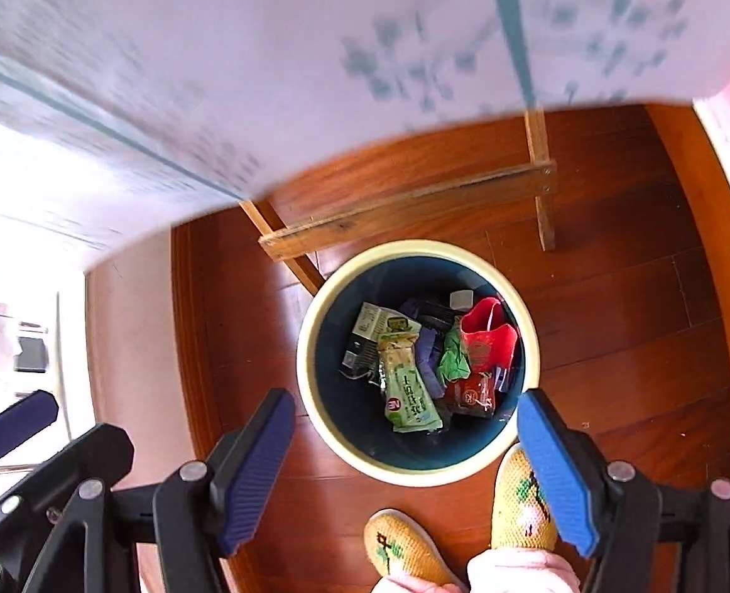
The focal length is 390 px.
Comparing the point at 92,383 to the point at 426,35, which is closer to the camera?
the point at 426,35

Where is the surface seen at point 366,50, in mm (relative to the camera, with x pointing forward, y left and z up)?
(70, 1, 52)

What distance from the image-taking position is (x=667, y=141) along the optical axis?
33.7 cm

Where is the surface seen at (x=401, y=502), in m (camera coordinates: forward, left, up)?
(0.586, -0.054, -0.350)

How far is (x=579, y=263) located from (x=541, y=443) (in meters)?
0.517

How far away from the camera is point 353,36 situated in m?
0.065

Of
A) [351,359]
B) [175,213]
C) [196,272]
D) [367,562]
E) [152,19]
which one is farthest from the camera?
[196,272]

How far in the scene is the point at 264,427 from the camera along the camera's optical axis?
0.318ft

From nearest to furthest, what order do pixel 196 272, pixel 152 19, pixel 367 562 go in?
pixel 152 19, pixel 367 562, pixel 196 272

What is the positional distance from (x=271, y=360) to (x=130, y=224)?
0.601 metres

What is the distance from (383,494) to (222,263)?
22.16 inches

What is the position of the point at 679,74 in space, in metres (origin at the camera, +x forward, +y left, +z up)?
(0.066, -0.086, 0.063)

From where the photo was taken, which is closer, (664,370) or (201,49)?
(201,49)

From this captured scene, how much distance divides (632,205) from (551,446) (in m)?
0.581

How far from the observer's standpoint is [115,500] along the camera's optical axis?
6.9 centimetres

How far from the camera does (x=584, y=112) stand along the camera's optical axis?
21.08 inches

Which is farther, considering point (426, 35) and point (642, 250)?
point (642, 250)

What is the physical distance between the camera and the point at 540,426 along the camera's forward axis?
9.1cm

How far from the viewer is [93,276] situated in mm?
531

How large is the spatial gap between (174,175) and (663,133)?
1.693 feet

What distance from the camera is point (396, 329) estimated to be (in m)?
0.454

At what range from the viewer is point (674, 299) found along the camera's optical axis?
0.446 metres

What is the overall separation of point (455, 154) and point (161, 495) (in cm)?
67.0
